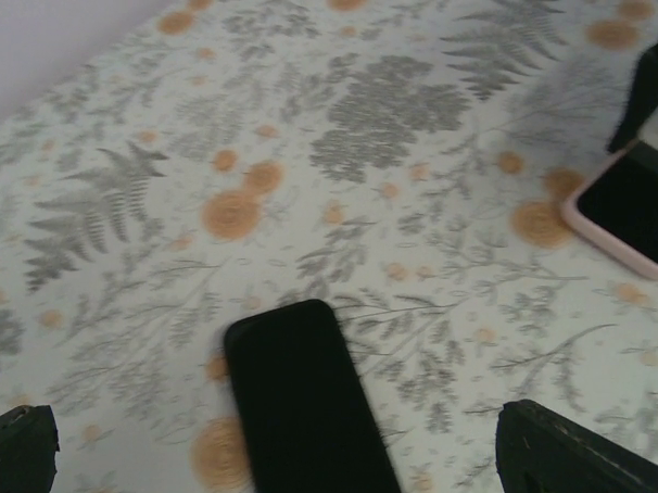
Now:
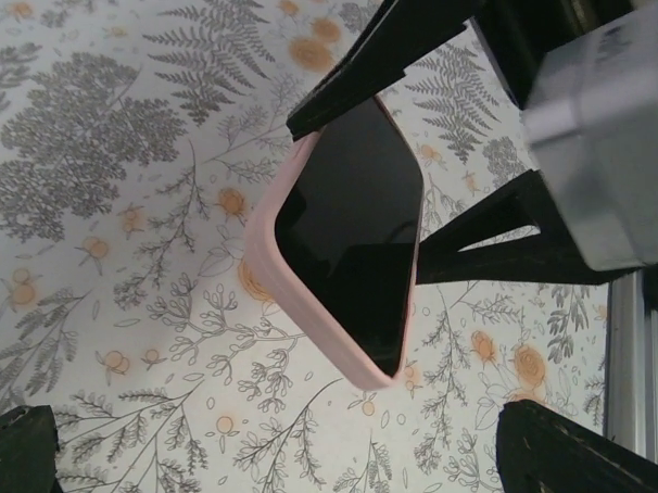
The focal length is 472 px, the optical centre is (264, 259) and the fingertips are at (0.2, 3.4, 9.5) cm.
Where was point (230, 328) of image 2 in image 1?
[497, 262]
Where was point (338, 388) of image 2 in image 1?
[610, 332]
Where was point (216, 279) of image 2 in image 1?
[488, 222]
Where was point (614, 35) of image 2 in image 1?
out of view
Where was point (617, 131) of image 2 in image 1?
out of view
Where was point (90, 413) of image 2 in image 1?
[372, 303]
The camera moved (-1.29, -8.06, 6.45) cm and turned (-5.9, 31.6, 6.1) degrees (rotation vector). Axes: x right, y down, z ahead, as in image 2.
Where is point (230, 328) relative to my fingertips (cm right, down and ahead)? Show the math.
Match in image 1: (497, 262)
Lens distortion: small
Without the rotation = (497, 262) rotated by (5.9, -31.6, -6.1) degrees = (217, 205)
Parallax in y = 205 - 328 = -123 px
Pixels from centre = 205 - 259 = -54 px
Depth = (focal length · move down - pixels from centre · move ahead) / parallax = (472 · (-8.06) - (-54) · 6.45) / (-123) = (-3804.32 - (-348.3)) / (-123) = -3456.02 / (-123) = 28.1 cm
Right of the camera = (x - centre x) · depth / focal length = (230 - 264) · 28.1 / 472 = -2.0 cm
Down from the camera = (y - centre y) · depth / focal length = (328 - 259) · 28.1 / 472 = 4.1 cm
From the fingertips = (right, down, depth) - fingertips = (-2.0, 4.1, 28.1) - (0.2, 3.4, 9.5) = (-2.2, 0.7, 18.6) cm
Between the fingers? no
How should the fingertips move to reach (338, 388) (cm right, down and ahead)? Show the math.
Match in image 1: (610, 332)
Lens distortion: small
Without the rotation = (610, 332) rotated by (5.9, -31.6, -6.1) degrees = (304, 255)
Parallax in y = 255 - 388 = -133 px
Pixels from centre = 255 - 259 = -4 px
Depth = (focal length · move down - pixels from centre · move ahead) / parallax = (472 · (-8.06) - (-4) · 6.45) / (-133) = (-3804.32 - (-25.8)) / (-133) = -3778.52 / (-133) = 28.4 cm
Right of the camera = (x - centre x) · depth / focal length = (338 - 264) · 28.4 / 472 = 4.5 cm
Down from the camera = (y - centre y) · depth / focal length = (388 - 259) · 28.4 / 472 = 7.8 cm
From the fingertips = (right, down, depth) - fingertips = (4.5, 7.8, 28.4) - (0.2, 3.4, 9.5) = (4.3, 4.4, 18.9) cm
Between the fingers? no
